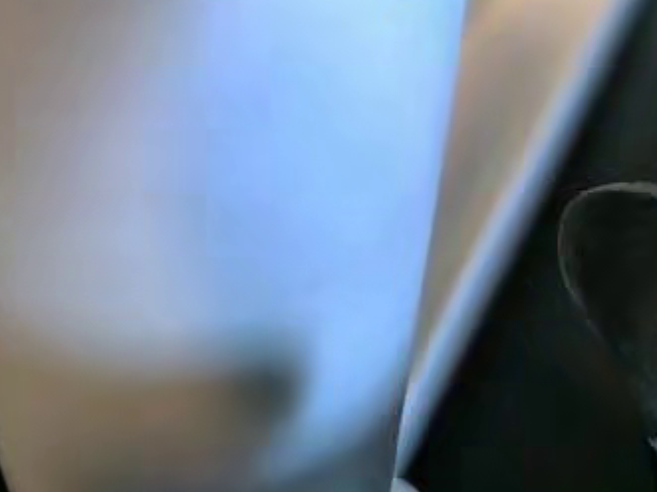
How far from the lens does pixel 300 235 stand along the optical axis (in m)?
0.06

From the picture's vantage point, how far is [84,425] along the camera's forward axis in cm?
6.2

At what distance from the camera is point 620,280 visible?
3.58 inches

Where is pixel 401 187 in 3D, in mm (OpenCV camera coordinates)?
(6, -5, 64)

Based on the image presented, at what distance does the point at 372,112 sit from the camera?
0.188 feet

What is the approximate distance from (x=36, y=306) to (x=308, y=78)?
0.03 m

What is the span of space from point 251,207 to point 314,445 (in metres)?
0.02

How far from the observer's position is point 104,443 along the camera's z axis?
63mm

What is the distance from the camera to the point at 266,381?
0.06 m

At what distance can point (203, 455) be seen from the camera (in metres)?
0.06

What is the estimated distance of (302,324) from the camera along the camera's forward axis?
0.201 ft

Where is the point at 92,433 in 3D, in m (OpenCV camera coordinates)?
(-0.018, 0.014, 0.062)

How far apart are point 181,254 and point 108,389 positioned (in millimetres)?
13

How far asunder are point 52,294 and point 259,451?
0.81 inches
